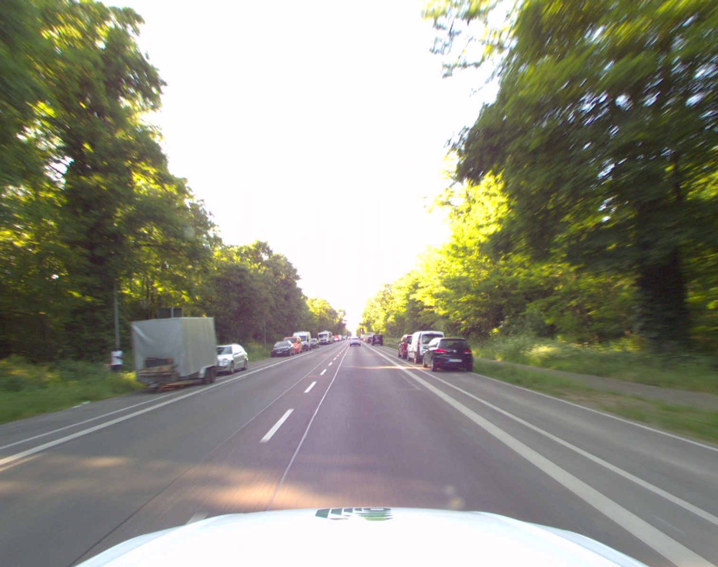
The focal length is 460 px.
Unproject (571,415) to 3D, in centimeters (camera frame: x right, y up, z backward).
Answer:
(391, -243, -840)

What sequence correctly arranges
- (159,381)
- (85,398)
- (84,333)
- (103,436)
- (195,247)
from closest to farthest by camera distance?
(103,436), (85,398), (159,381), (84,333), (195,247)

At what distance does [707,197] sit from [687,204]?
57 centimetres

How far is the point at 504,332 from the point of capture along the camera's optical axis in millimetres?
34279

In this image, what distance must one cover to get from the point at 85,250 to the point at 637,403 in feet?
82.8

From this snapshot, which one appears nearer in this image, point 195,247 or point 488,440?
point 488,440

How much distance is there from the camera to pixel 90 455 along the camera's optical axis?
6139mm

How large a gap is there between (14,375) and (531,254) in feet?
68.5

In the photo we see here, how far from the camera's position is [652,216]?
14786 millimetres

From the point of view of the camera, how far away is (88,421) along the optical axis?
366 inches

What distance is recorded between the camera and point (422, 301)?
217 feet

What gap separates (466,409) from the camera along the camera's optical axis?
911cm

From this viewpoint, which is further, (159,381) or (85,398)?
(159,381)

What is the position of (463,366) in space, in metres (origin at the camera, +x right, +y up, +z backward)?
(4.46, -3.55, -19.49)

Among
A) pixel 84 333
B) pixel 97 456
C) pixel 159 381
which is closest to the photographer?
pixel 97 456

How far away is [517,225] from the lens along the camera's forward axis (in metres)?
16.5

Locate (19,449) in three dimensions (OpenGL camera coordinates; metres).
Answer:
(-5.31, -2.56, -6.85)

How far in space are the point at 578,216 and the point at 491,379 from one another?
7.24m

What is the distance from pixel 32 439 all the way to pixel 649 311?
18193 millimetres

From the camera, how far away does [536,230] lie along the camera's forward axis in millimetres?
15833

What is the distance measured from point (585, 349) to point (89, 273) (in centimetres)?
2403

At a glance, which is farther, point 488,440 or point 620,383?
point 620,383

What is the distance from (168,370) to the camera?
14.9 metres
